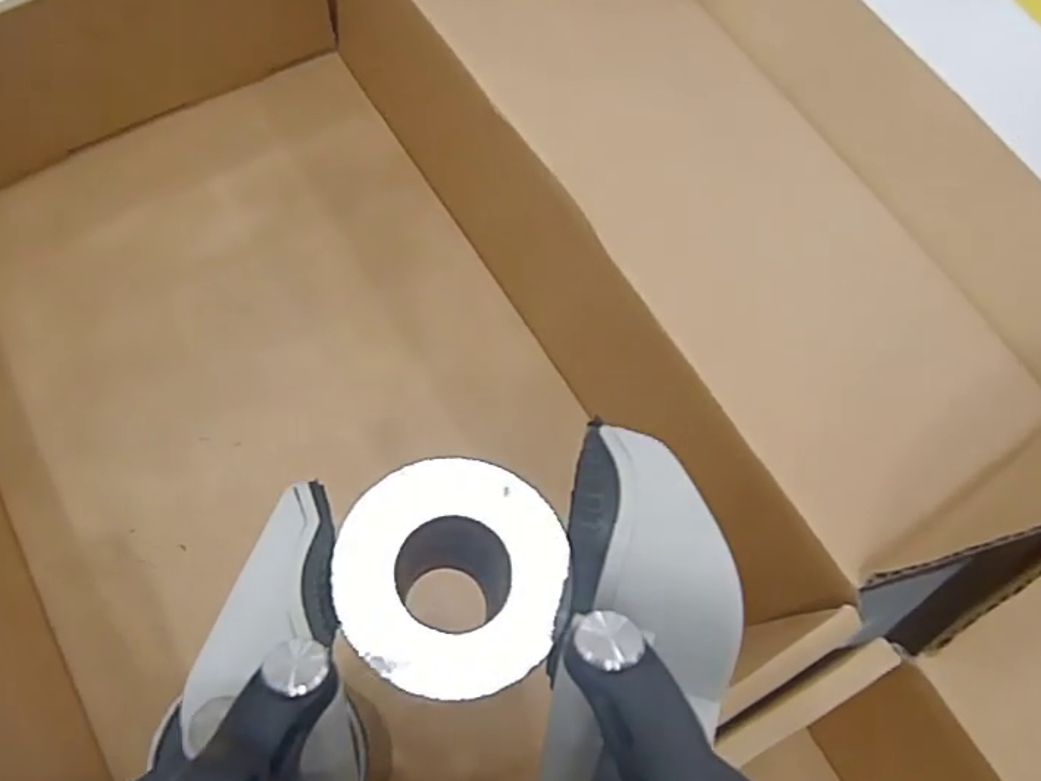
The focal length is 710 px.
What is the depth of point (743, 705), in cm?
16.7
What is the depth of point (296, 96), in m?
0.305
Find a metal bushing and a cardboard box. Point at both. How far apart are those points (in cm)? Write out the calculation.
Metal bushing: pixel (503, 634), depth ≈ 11.2 cm
Cardboard box: pixel (75, 75), depth ≈ 26.8 cm
Gap across the image ≈ 24.1 cm
Depth gap = 26.8 − 11.2 = 15.6 cm
Distance = √(gap across the image² + depth gap²) = √(24.1² + 15.6²) = 28.7 cm
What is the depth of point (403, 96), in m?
0.277
